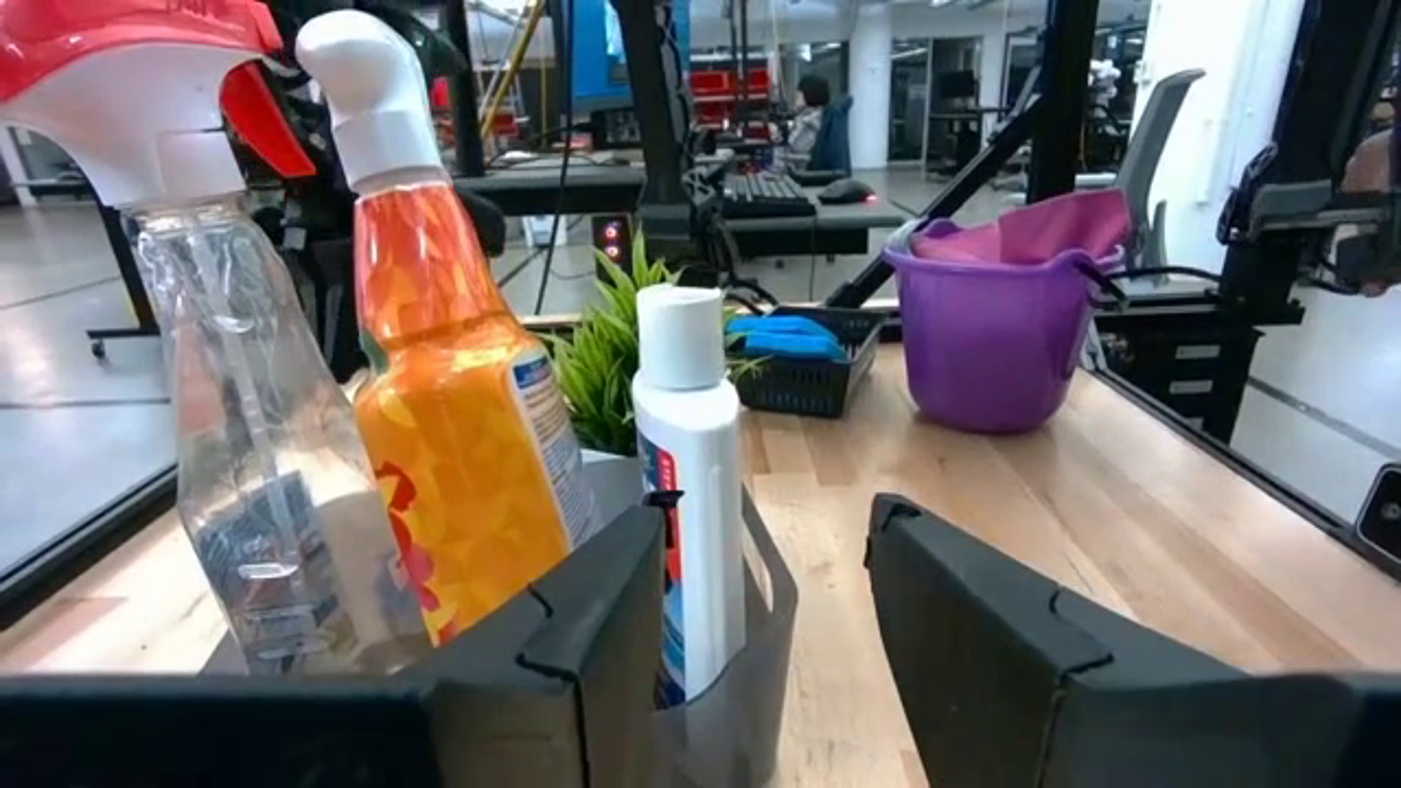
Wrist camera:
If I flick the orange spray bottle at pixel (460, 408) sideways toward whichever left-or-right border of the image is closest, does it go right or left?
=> left
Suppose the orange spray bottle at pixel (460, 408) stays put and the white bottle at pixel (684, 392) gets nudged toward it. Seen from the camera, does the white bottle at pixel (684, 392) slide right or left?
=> left
